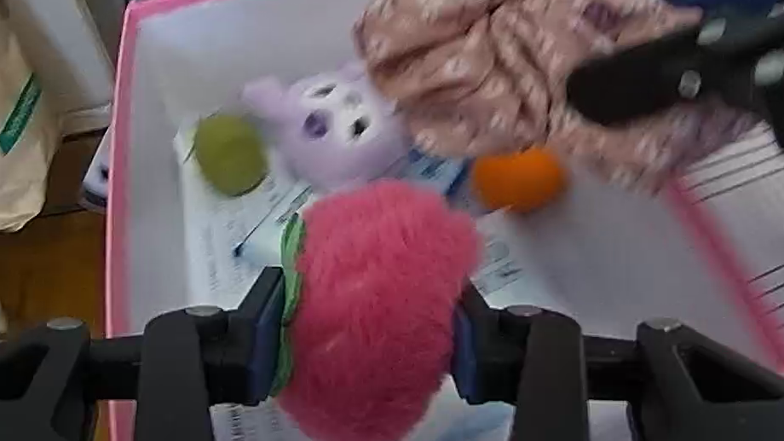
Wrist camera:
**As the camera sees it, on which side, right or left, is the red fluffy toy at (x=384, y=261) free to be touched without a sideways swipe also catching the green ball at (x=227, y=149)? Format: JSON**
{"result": "right"}

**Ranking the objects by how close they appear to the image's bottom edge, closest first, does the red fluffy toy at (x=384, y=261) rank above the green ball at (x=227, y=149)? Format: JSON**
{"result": "yes"}

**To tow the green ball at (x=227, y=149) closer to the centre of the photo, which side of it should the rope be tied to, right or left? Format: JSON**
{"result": "right"}

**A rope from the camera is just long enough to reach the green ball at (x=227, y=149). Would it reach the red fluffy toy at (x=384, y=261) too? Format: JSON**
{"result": "yes"}

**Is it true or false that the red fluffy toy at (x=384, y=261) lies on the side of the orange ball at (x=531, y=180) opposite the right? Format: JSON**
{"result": "true"}

